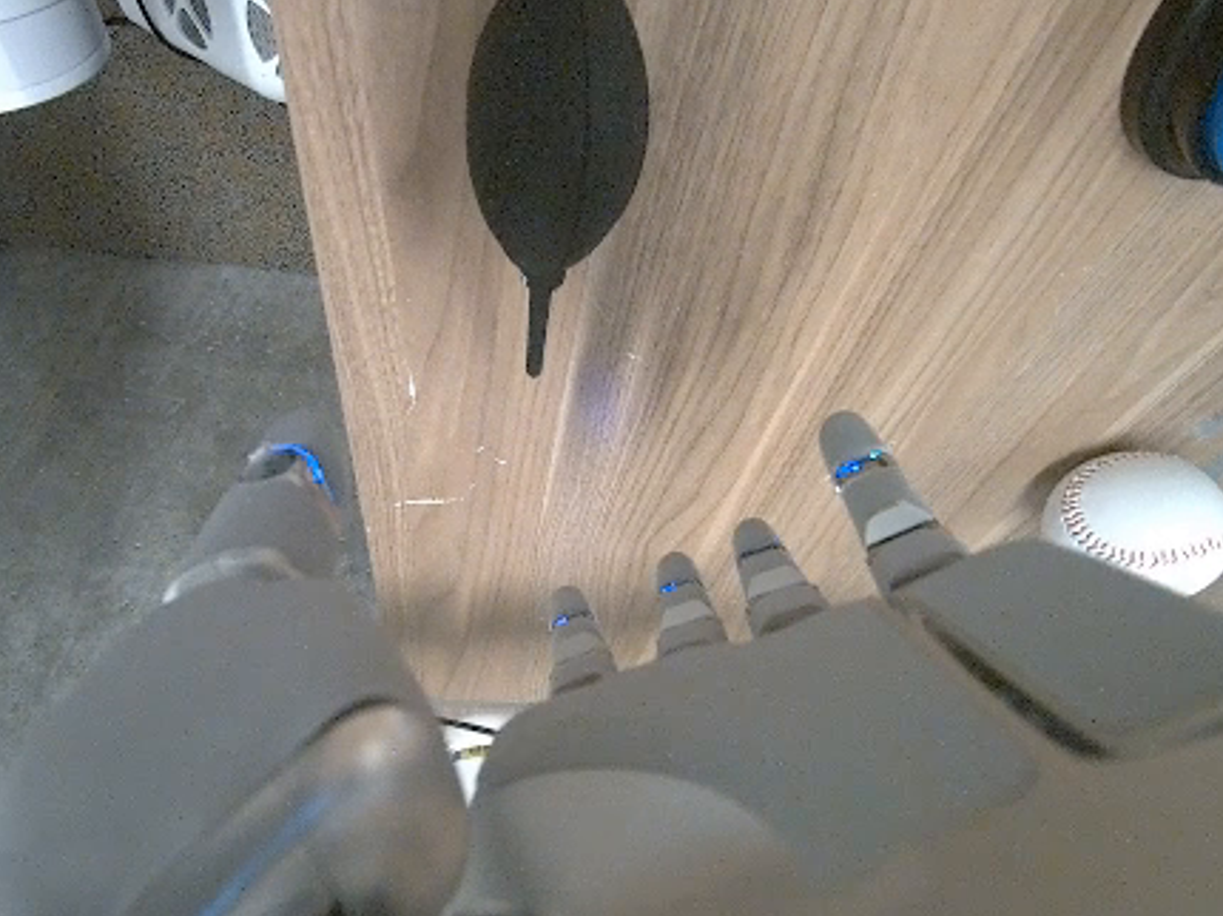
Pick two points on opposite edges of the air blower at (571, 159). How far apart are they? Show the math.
Actual size ~ 5.2 cm
Edges: (467, 159), (644, 159)
Apparent size = 644 - 467 = 177 px
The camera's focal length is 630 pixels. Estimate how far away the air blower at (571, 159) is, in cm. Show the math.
Depth = focal length * actual size / apparent size = 630 * 5.2 / 177 = 18.5 cm
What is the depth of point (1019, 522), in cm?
38.3
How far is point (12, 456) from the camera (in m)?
0.972
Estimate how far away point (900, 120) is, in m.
0.209
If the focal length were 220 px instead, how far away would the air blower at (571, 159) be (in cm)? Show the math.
Depth = focal length * actual size / apparent size = 220 * 5.2 / 177 = 6.5 cm
